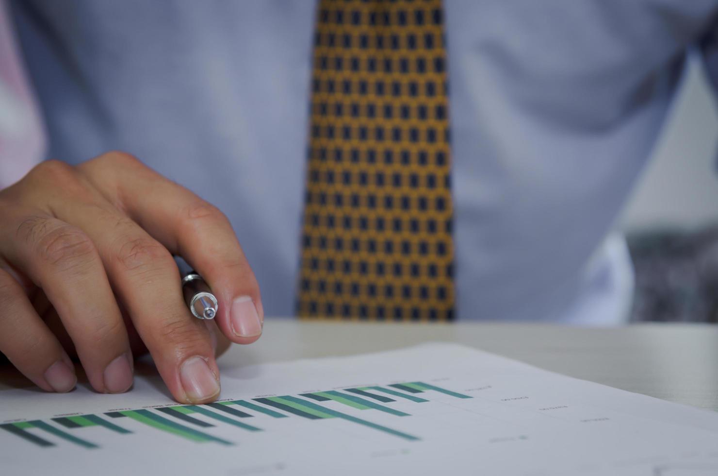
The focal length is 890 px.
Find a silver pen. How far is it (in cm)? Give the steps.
Pixel: (199, 296)
Opposite edges: (187, 273), (211, 318)
Size in the image = sqrt((211 - 187)^2 + (318 - 273)^2) = 51 px
True size: about 1.8 cm
Distance from the camera = focal length * true size / size in the image = 890 * 1.8 / 51 = 31.4 cm
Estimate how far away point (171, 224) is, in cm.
34.7
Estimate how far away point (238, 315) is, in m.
0.317
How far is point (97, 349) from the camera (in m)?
0.307
